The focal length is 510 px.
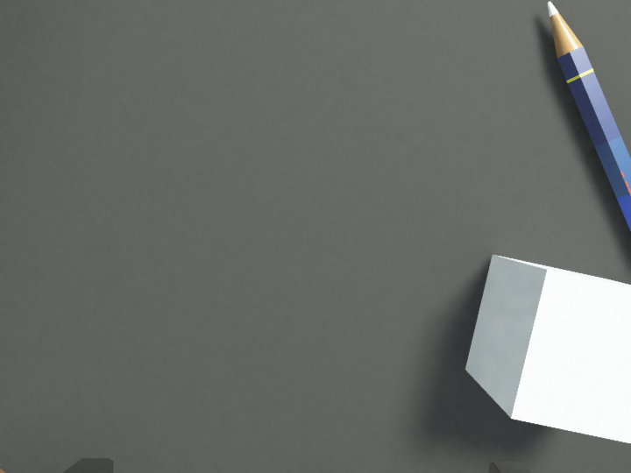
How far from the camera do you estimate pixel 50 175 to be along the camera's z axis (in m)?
0.184

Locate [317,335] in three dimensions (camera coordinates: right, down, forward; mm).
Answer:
(1, 36, 188)

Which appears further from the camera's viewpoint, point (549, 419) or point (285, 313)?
point (285, 313)

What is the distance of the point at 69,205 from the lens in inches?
7.25

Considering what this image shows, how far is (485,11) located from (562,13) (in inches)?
1.08

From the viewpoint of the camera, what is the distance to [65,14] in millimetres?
180

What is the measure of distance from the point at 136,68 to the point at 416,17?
0.331ft

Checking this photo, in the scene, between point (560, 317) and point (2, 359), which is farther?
point (2, 359)

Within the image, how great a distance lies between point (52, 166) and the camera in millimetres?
183

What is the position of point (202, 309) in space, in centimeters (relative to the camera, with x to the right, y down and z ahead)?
(-4.1, 2.7, 18.7)

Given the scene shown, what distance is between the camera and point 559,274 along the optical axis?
0.470ft

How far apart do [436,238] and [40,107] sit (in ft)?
0.489

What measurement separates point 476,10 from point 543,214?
7.7cm

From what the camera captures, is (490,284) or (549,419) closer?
(549,419)

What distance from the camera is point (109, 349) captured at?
18.8 cm

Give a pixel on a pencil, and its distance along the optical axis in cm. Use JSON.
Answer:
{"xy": [593, 110], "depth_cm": 17.5}

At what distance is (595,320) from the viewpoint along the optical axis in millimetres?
144

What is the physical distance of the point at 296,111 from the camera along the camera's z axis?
0.183m

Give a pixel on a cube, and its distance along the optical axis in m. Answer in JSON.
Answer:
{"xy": [556, 348], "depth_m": 0.144}
